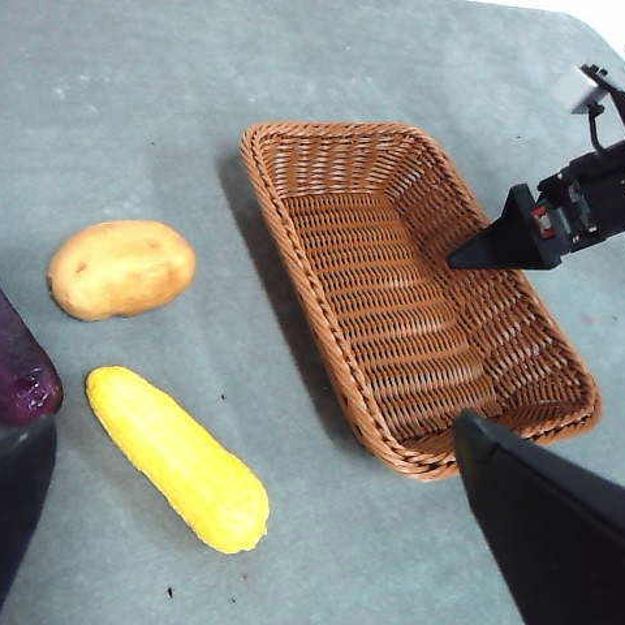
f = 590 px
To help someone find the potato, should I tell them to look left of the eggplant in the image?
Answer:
No.
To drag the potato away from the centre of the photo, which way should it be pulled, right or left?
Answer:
Left.
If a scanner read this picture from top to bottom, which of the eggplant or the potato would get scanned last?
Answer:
The eggplant.
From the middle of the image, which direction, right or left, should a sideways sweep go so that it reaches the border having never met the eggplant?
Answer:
Right.
